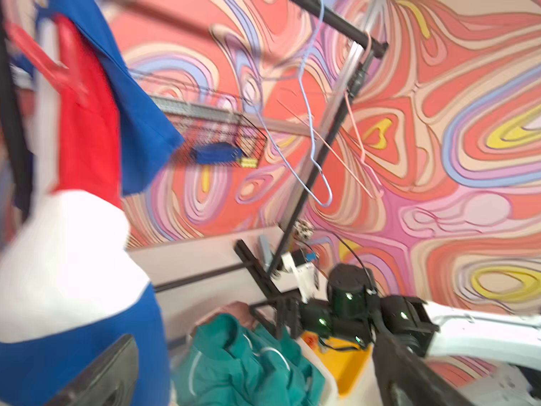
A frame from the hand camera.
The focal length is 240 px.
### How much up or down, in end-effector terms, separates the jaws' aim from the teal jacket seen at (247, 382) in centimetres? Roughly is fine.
37 down

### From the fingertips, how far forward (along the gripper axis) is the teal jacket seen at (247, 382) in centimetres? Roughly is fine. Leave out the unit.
20

